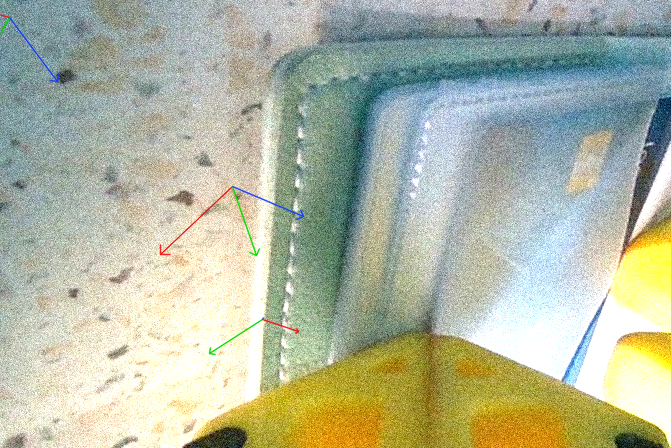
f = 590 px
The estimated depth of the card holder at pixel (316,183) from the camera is 3 inches.
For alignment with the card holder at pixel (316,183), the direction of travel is left.
